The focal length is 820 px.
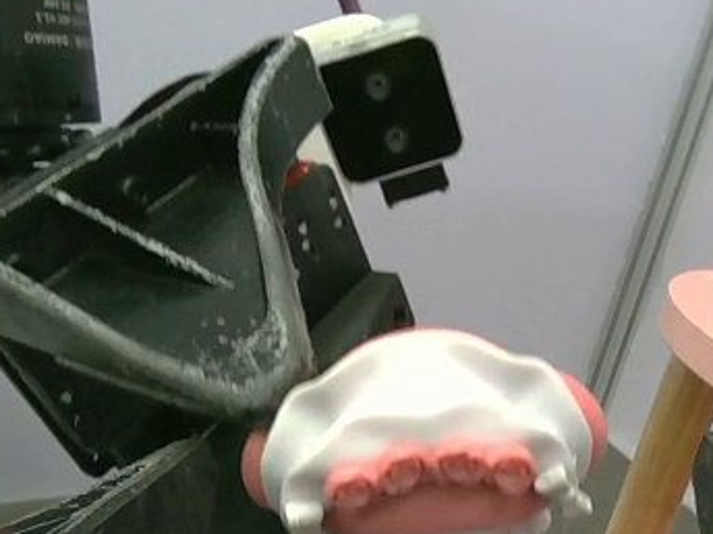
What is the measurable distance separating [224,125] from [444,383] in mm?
106

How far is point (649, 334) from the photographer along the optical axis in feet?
3.113

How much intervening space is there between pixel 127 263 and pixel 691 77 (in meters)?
0.851

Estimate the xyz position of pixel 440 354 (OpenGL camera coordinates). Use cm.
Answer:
(1.3, -1.3, -12.0)

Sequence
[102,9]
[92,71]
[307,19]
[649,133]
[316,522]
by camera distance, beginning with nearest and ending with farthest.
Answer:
[316,522] → [92,71] → [102,9] → [307,19] → [649,133]

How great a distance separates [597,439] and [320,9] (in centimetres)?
61.4

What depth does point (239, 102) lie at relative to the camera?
0.203 metres

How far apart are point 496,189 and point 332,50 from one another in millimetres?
606

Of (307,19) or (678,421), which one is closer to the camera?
(678,421)

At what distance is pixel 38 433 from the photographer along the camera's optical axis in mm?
726

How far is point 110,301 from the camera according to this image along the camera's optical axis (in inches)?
6.32

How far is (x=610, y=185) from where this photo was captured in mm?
894

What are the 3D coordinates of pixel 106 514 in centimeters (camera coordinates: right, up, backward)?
(-3.2, -3.2, -10.8)

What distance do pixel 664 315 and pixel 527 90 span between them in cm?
53.4

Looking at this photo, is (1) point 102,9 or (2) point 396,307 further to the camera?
(1) point 102,9

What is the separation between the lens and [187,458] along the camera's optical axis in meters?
0.138

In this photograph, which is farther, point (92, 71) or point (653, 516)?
point (653, 516)

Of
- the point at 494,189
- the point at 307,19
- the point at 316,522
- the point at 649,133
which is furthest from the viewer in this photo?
the point at 649,133

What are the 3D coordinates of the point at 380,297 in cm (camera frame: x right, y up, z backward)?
(0.8, -0.9, -24.1)

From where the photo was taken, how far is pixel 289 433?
12.2 cm

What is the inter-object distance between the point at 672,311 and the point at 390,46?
150 millimetres

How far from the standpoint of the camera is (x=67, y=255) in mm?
176

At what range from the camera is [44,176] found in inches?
6.99
